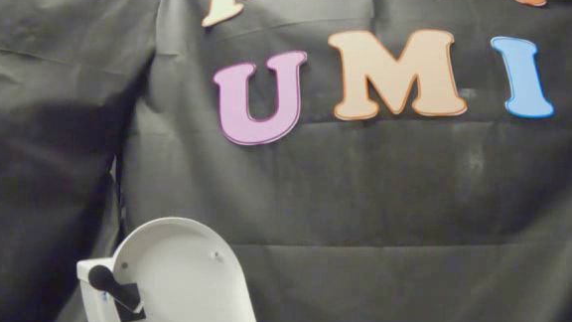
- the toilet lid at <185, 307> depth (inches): 22.7
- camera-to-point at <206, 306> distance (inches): 24.2
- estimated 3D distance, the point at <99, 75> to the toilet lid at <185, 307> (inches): 33.2
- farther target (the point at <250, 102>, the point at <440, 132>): point at <250, 102>
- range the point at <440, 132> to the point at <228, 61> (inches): 27.2
